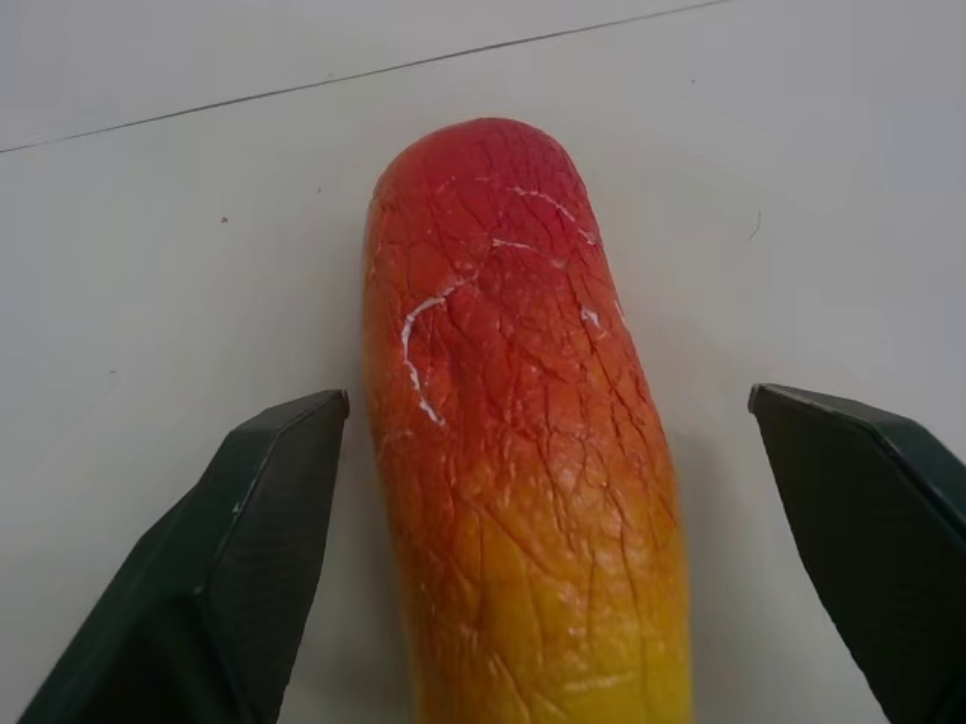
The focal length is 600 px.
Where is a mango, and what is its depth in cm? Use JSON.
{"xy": [521, 438], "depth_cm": 7.2}
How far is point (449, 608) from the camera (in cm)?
6.9
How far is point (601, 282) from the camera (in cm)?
9.1
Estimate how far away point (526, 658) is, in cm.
6.4
